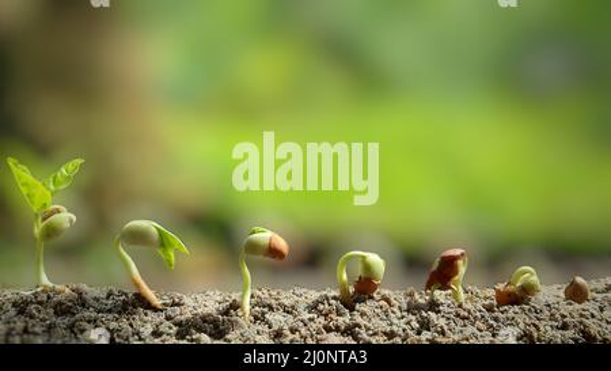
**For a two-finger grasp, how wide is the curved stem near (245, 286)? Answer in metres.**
Approx. 0.003 metres.

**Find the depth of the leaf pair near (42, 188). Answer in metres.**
Approx. 0.407 metres.

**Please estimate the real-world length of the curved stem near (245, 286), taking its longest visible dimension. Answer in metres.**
Approx. 0.024 metres.

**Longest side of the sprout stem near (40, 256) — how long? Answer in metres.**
Approx. 0.025 metres.

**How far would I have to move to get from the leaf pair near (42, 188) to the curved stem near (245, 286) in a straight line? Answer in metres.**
Approx. 0.075 metres.

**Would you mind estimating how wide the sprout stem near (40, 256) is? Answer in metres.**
Approx. 0.002 metres.

